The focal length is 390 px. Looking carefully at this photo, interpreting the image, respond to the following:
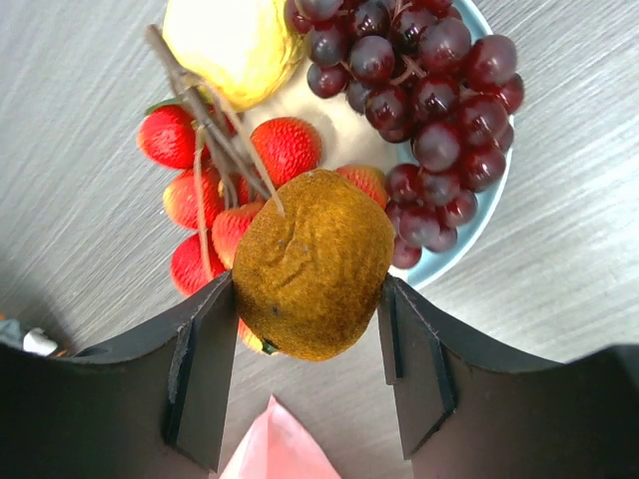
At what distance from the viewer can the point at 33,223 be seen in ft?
1.284

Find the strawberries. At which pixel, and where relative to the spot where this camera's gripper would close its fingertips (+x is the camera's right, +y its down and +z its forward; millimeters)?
[286,150], offset (-15, -64, 53)

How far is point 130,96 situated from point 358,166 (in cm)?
21.2

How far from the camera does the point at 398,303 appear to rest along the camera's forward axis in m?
0.123

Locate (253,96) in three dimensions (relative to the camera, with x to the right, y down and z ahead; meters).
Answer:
(-0.036, -0.076, 0.208)

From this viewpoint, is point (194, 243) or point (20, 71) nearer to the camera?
point (194, 243)

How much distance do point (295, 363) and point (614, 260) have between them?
0.211 meters

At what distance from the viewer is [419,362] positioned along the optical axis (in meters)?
0.098

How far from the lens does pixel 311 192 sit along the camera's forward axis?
13.7cm

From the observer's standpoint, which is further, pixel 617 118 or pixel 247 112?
pixel 247 112

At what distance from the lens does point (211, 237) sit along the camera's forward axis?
0.703 feet

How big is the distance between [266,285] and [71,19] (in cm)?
33.4

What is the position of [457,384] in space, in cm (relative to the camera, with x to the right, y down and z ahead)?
(2.5, 2.7, 7.1)

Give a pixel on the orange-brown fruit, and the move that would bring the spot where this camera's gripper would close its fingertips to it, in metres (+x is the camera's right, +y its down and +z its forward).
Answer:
(310, 264), offset (-0.001, -0.010, -0.025)

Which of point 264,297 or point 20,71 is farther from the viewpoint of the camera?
point 20,71

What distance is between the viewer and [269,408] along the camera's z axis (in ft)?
0.996

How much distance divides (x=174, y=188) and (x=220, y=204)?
0.087 ft

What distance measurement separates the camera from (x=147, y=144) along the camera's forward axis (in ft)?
0.691

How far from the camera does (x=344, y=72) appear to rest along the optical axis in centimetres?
19.3
